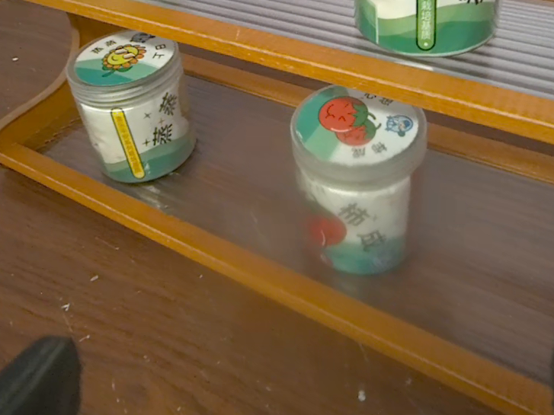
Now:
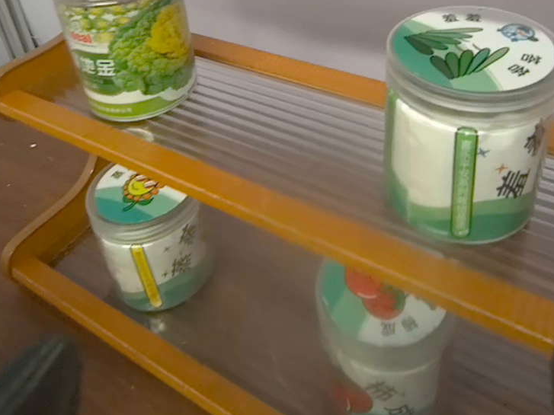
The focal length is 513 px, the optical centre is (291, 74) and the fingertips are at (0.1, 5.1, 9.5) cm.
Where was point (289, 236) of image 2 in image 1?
[261, 58]
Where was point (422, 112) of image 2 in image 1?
out of view
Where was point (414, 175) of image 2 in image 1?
out of view
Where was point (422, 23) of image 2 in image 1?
out of view
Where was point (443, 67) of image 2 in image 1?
out of view
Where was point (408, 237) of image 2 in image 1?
[376, 52]
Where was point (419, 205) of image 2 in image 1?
[386, 19]
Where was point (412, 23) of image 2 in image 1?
out of view
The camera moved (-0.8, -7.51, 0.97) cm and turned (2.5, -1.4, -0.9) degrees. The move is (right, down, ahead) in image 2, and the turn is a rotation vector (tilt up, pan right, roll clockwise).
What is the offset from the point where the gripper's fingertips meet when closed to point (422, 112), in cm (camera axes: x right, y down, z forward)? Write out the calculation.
In image 1: out of view, so can't triangulate
Depth: about 23.1 cm
Right of the camera = (x - centre x) * depth / focal length = (422 - 291) * 23.1 / 513 = 5.9 cm
Down from the camera = (y - centre y) * depth / focal length = (112 - 74) * 23.1 / 513 = 1.7 cm
Offset = (right, down, depth) - fingertips = (5.9, 1.7, 23.1) - (0.1, 5.1, 9.5) = (5.8, -3.4, 13.6) cm
Between the fingers? no
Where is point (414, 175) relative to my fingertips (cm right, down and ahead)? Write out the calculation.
In image 1: out of view, so can't triangulate
Depth: about 24.9 cm
Right of the camera: about 6.0 cm
Down from the camera: about 4.6 cm
Offset = (right, down, depth) - fingertips = (6.0, 4.6, 24.9) - (0.1, 5.1, 9.5) = (5.9, -0.5, 15.4) cm
Between the fingers? no
